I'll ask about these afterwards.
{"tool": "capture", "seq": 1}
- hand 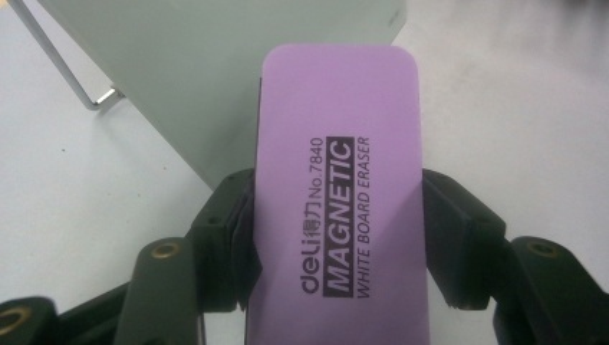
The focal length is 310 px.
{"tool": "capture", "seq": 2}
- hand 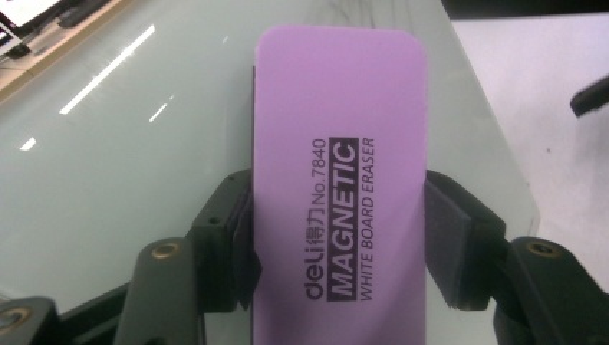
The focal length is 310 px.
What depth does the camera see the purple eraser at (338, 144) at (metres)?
0.084
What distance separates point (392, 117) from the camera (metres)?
0.086
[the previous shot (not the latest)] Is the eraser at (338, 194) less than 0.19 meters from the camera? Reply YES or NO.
YES
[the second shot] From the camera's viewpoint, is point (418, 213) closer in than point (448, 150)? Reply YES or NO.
YES
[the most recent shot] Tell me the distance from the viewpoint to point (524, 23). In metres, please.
0.430
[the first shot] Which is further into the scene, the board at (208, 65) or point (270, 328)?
board at (208, 65)
